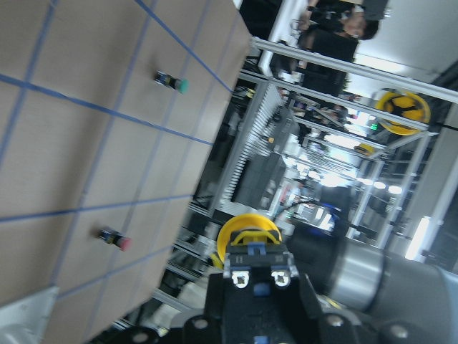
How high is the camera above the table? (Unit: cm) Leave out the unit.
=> 47.8
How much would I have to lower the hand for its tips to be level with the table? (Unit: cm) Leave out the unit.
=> 47.0
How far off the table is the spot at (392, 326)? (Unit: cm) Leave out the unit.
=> 51.6
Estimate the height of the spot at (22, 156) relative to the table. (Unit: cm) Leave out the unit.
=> 0.0
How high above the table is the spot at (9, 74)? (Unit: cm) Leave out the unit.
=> 0.0
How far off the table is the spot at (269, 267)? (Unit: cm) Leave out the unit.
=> 47.2
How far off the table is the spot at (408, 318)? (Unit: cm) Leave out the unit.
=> 60.9
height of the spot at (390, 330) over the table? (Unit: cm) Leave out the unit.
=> 51.6
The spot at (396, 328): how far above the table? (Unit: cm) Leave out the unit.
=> 51.7
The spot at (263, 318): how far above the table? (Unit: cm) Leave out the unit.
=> 47.8
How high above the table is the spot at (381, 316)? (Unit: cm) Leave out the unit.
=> 58.8
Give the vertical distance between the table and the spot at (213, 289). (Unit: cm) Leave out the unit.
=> 45.6
